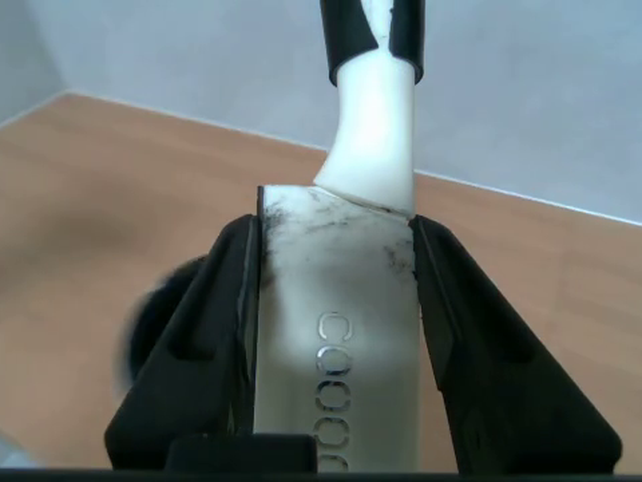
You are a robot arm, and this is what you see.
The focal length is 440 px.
distance from camera to the surface at <395, 62>? A rough figure will do.

Roughly 13 cm.

distance from camera to the surface at <20, 62>? A rough figure will do.

Roughly 88 cm.

distance from camera to the surface at <135, 159>? A rough figure will do.

Roughly 79 cm.

